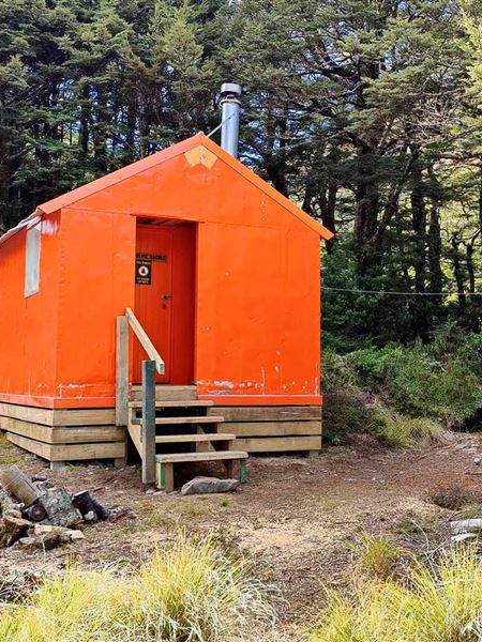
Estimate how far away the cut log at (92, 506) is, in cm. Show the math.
Endpoints: (81, 491), (100, 521)
True size: about 25.1 cm
Apparent size = sqrt((100 - 81)^2 + (521 - 491)^2) = 36 px
Focal length: about 720 px
Depth = focal length * true size / apparent size = 720 * 25.1 / 36 = 502.0 cm
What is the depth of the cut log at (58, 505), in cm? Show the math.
Endpoints: (52, 488), (68, 527)
True size: about 28.7 cm
Apparent size = sqrt((68 - 52)^2 + (527 - 488)^2) = 42 px
Depth = focal length * true size / apparent size = 720 * 28.7 / 42 = 492.0 cm
